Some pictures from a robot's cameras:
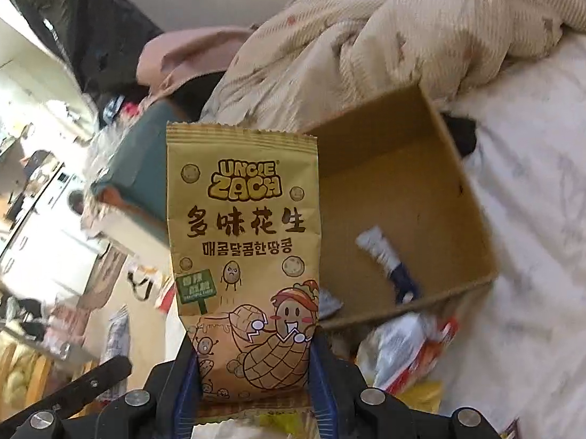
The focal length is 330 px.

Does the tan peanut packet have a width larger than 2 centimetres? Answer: Yes.
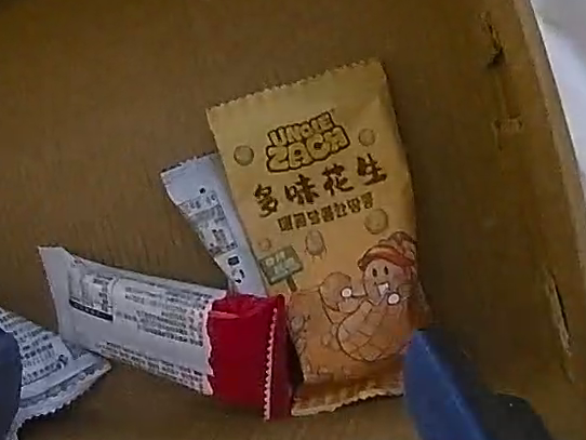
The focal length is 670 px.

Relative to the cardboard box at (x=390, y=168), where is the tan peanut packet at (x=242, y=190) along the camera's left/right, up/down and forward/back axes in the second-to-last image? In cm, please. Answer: left: 15.9, down: 7.7, back: 24.5
